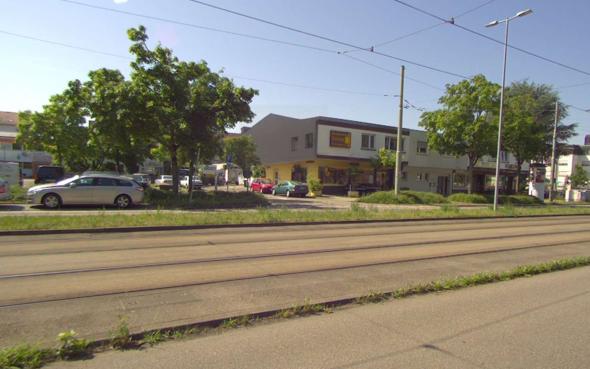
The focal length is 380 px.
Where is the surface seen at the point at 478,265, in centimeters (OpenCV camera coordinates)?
(345, 147, 715)

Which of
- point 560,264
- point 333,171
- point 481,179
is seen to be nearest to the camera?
point 560,264

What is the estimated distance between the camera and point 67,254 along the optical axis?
675 centimetres

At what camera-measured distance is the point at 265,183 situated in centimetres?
3698

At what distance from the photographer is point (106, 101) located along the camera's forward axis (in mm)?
18888

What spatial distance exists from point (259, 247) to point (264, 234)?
193 centimetres

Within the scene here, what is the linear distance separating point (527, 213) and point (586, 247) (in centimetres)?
1106

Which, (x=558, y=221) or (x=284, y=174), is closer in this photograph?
(x=558, y=221)

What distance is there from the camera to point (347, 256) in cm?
755

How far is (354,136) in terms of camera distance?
36695 millimetres

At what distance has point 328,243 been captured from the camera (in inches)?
354

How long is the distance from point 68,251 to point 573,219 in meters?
20.4

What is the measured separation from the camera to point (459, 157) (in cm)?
4527

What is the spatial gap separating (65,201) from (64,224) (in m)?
8.42

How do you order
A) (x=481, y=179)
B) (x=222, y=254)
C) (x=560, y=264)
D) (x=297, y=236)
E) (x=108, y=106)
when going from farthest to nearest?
(x=481, y=179), (x=108, y=106), (x=297, y=236), (x=560, y=264), (x=222, y=254)

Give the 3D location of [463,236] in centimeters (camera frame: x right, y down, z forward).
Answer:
(487, 145, 1100)

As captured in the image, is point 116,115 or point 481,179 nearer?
point 116,115

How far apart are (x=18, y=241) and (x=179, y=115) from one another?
15.9 metres

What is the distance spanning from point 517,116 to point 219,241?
3229 centimetres

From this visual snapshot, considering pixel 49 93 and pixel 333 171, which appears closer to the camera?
pixel 49 93

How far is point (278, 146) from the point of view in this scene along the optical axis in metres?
39.7

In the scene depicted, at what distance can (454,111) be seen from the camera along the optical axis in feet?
106

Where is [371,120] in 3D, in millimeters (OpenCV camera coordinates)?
(7604, -6108, 37780)
